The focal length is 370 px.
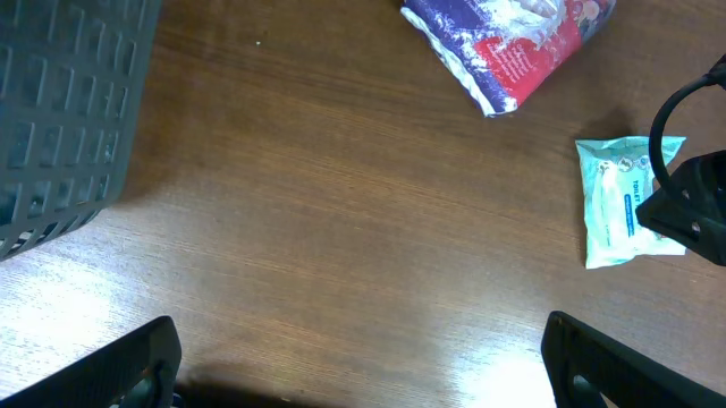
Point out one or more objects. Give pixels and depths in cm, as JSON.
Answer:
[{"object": "purple packet", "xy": [512, 45], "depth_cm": 28.7}, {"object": "pack", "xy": [618, 204], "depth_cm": 33.4}]

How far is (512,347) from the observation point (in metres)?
0.38

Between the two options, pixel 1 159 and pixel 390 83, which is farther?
pixel 390 83

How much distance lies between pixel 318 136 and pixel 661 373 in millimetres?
317

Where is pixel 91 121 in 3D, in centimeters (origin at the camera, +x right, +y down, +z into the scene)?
(-20.6, -6.3, 27.5)

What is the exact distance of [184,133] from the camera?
0.35 metres

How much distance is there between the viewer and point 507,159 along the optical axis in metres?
0.36

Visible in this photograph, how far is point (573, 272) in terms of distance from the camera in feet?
1.22

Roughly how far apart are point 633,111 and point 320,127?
0.31 meters

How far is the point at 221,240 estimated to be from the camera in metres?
0.36

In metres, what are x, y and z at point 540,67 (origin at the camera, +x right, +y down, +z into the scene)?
(0.141, -0.111, 0.294)

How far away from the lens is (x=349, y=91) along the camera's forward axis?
0.35m

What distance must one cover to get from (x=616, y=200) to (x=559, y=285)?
10.0 cm

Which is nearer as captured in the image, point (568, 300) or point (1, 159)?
point (1, 159)

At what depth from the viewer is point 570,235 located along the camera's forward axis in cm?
36.8

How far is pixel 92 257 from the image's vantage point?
358 mm

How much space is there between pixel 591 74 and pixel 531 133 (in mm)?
80
